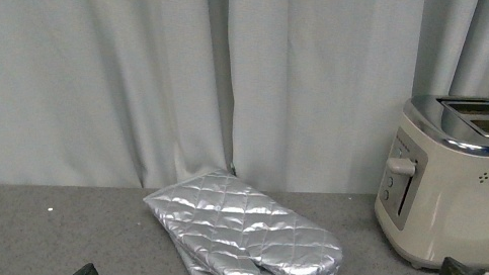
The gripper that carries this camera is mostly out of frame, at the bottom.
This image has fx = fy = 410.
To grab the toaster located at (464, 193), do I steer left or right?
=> right
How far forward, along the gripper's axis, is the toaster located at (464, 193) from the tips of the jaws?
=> 307 mm
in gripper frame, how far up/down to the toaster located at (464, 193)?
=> down 150 mm
